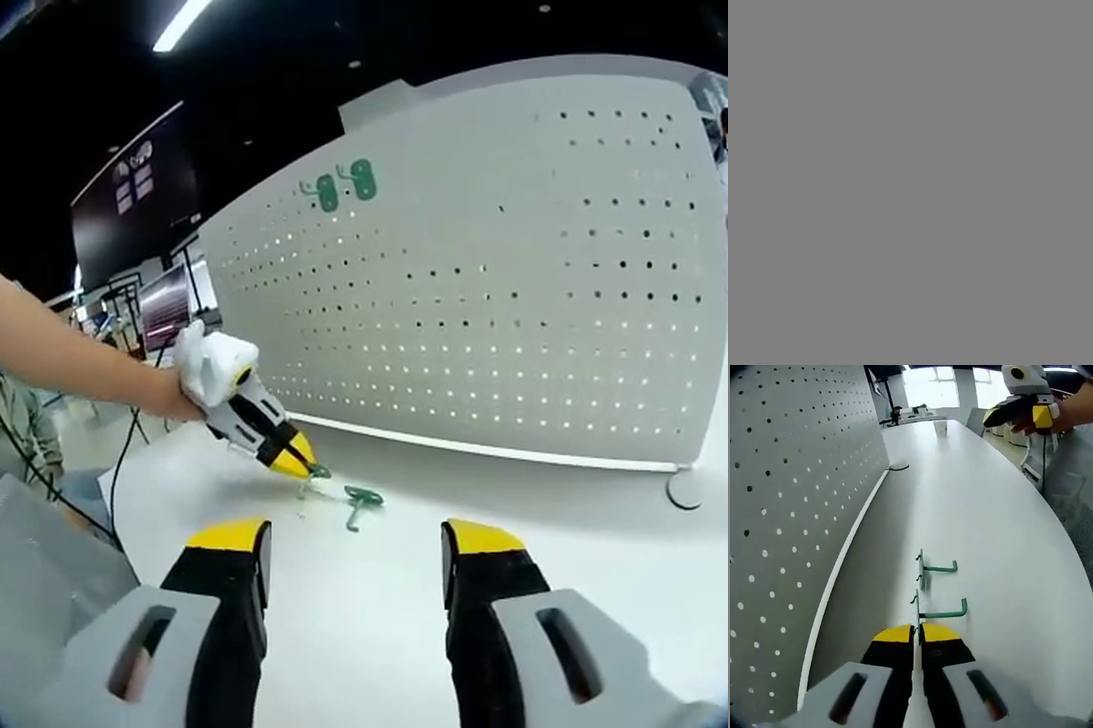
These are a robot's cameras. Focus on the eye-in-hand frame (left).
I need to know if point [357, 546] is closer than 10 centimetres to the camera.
no

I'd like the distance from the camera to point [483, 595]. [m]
about 0.061 metres

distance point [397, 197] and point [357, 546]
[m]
about 0.331 metres

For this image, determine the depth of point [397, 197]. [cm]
about 28.3 centimetres

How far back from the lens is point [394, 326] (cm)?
about 35.0 centimetres

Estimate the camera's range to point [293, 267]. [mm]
about 400 millimetres

